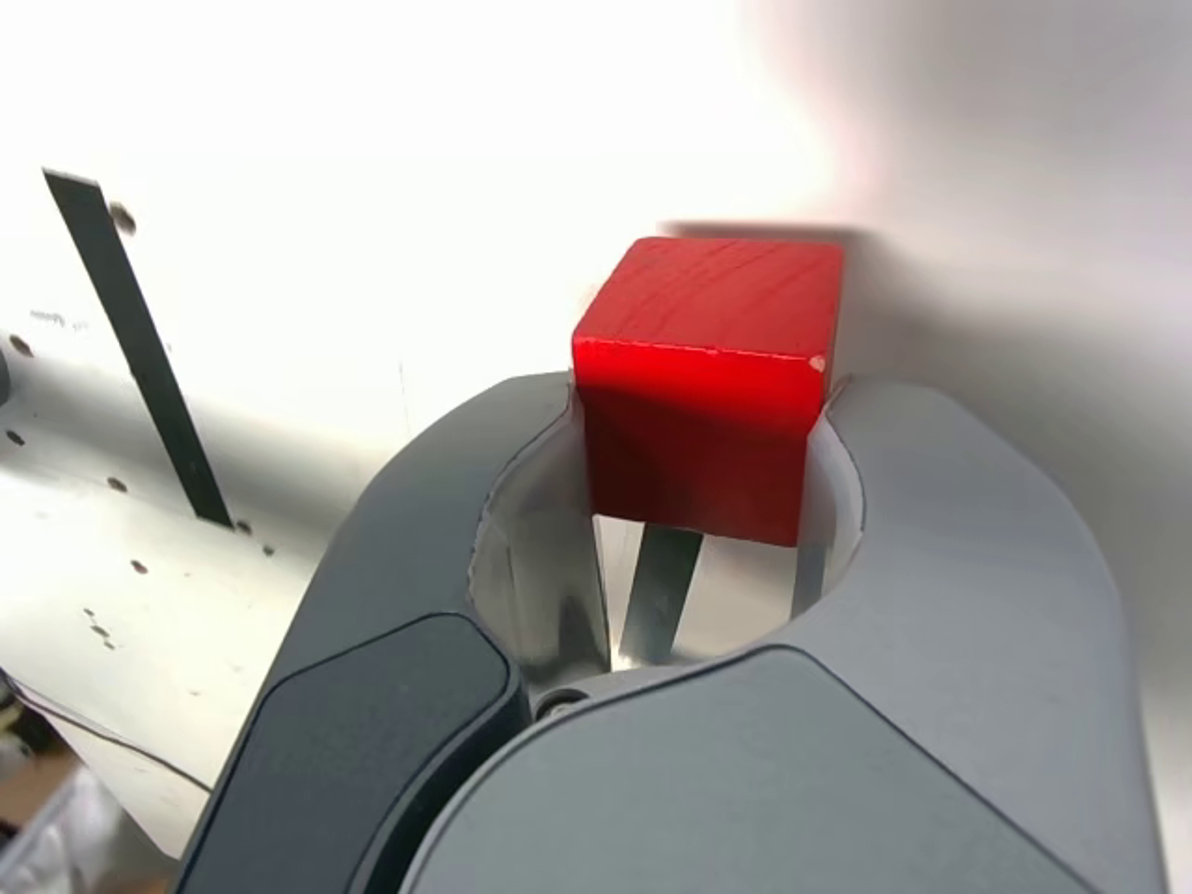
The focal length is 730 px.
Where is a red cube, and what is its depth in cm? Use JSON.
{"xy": [708, 382], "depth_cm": 10.5}
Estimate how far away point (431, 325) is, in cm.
19.9
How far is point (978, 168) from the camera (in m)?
0.132
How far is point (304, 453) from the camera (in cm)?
25.5
